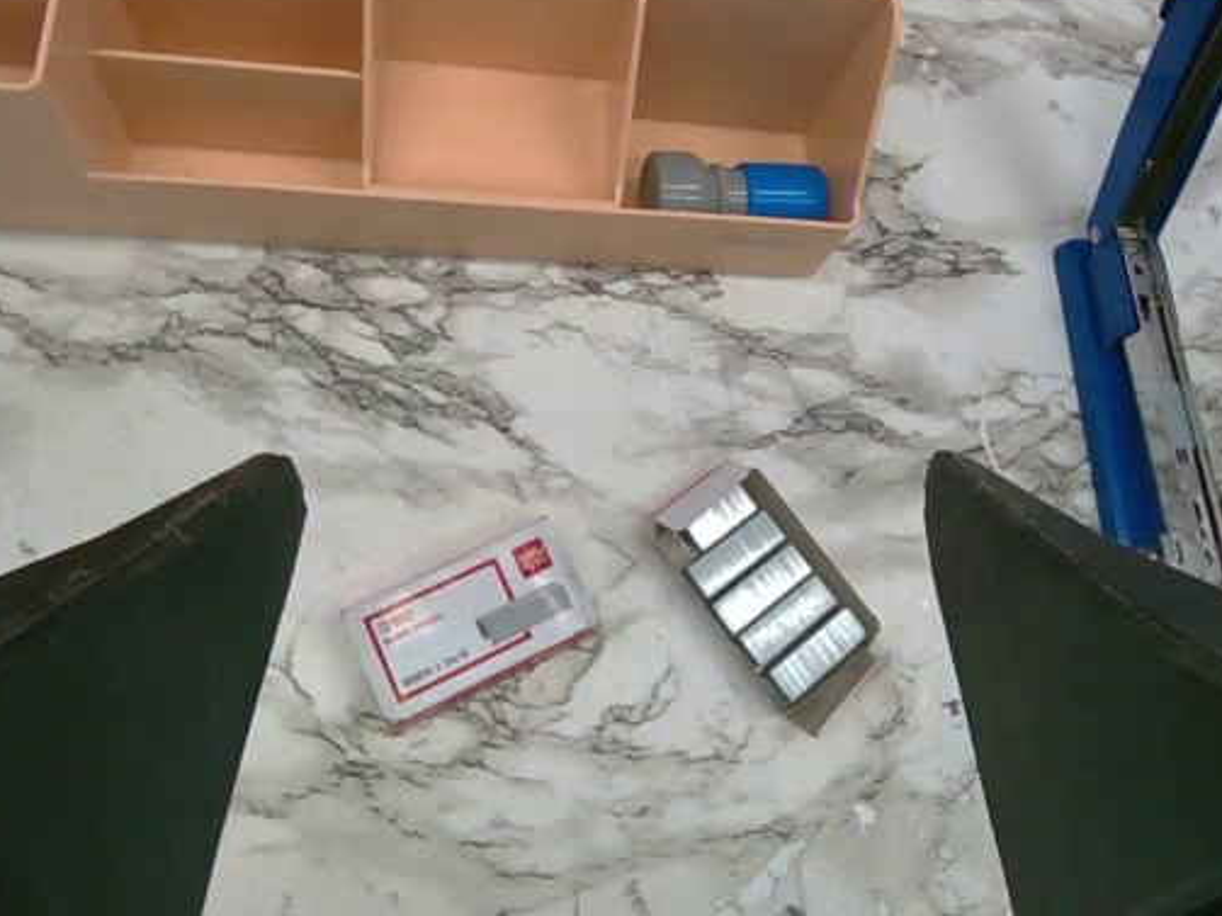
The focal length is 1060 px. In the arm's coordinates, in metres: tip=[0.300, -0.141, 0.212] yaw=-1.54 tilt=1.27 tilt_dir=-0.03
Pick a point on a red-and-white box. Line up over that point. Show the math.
Red-and-white box: pixel (489, 613)
Going straight down, the gripper lands at: (503, 637)
Offset right in the image: about -0.004 m
Offset up in the image: about 0.007 m
Image right, in the arm's axes = (cos(yaw), sin(yaw)) = (cos(-1.54), sin(-1.54)) = (0.031, -1.000)
Image up, in the arm's axes = (-sin(yaw), cos(yaw)) = (1.000, 0.031)
Move = offset right * image right + offset up * image up = -0.004 * (0.031, -1.000) + 0.007 * (1.000, 0.031) = (0.007, 0.004) m
Target = tip + move = (0.300, -0.141) + (0.007, 0.004) = (0.307, -0.137) m
Distance to move = sqrt(0.007^2 + 0.004^2) = 0.008 m
Lined up before moving (within 0.02 m)? 0.008 < 0.02, so yes
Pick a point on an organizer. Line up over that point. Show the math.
Organizer: pixel (54, 47)
Going straight down, the gripper lands at: (503, 637)
Offset right in the image: about -0.131 m
Offset up in the image: about 0.139 m
Image right, in the arm's axes = (cos(yaw), sin(yaw)) = (cos(-1.54), sin(-1.54)) = (0.031, -1.000)
Image up, in the arm's axes = (-sin(yaw), cos(yaw)) = (1.000, 0.031)
Move = offset right * image right + offset up * image up = -0.131 * (0.031, -1.000) + 0.139 * (1.000, 0.031) = (0.135, 0.135) m
Target = tip + move = (0.300, -0.141) + (0.135, 0.135) = (0.435, -0.006) m
Distance to move = sqrt(0.135^2 + 0.135^2) = 0.191 m
Lined up before moving (within 0.02 m)? 0.191 >= 0.02, so no
